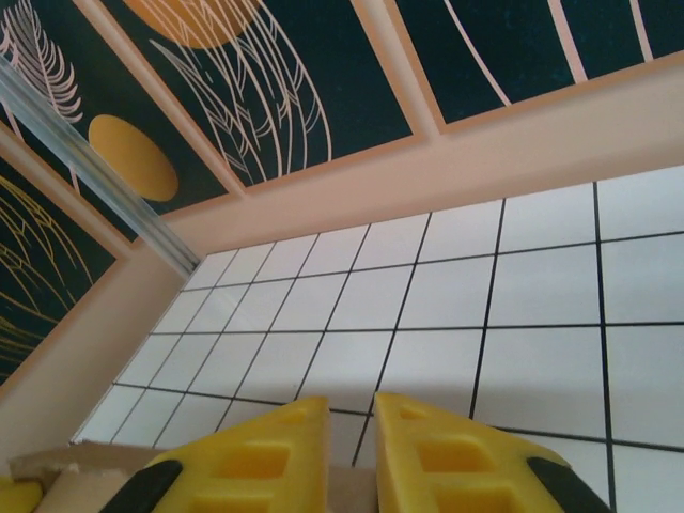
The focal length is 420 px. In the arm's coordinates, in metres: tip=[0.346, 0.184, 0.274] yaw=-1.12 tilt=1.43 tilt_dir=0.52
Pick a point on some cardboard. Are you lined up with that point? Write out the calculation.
Cardboard: pixel (79, 476)
Where the gripper would land if lowered vertically: below the picture
Gap right in the picture ≈ -0.271 m
Gap up in the picture ≈ 0.099 m
Picture right, in the arm's axes = (cos(yaw), sin(yaw)) = (cos(-1.12), sin(-1.12)) = (0.436, -0.900)
Picture up, in the arm's axes = (-sin(yaw), cos(yaw)) = (0.900, 0.436)
Move = gap right × picture right + gap up × picture up = -0.271 × (0.436, -0.900) + 0.099 × (0.900, 0.436) = (-0.029, 0.287) m
Goal = tip + move = (0.346, 0.184) + (-0.029, 0.287) = (0.317, 0.471) m
Length of the move = √((-0.029)² + 0.287²) = 0.288 m
Lined up (within 0.02 m)? 0.288 ≥ 0.02, so no
